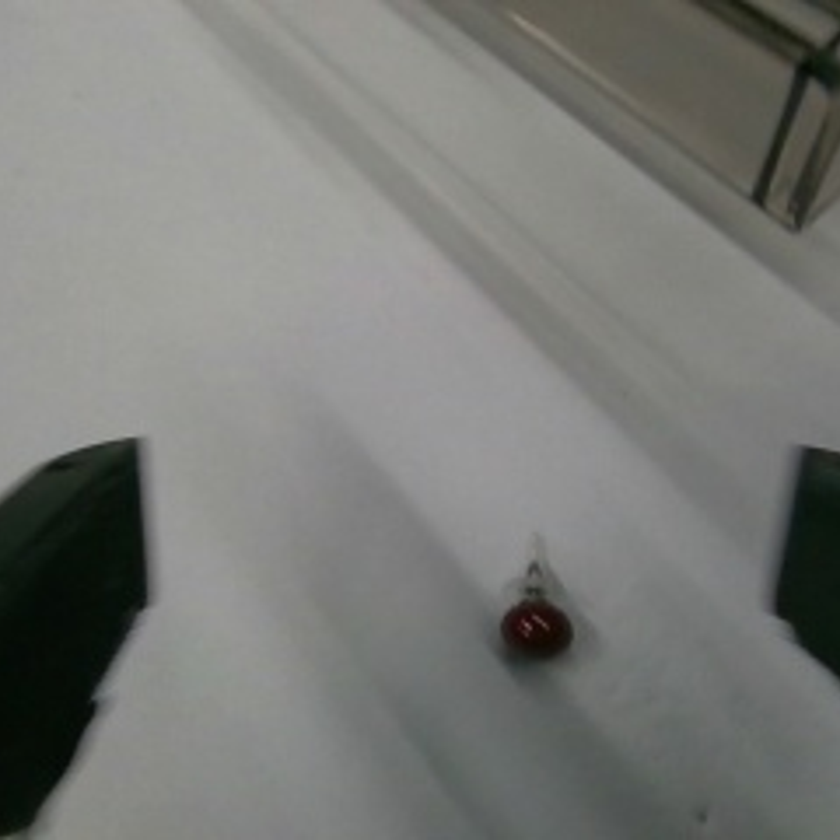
Estimate how far from the lens the small red bead @ (537, 631) is. Answer in cm. Return JSON. Answer: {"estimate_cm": 11.9}
I'd like to know the width of the small red bead @ (537, 631). Answer in cm. Return JSON. Answer: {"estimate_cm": 1.1}
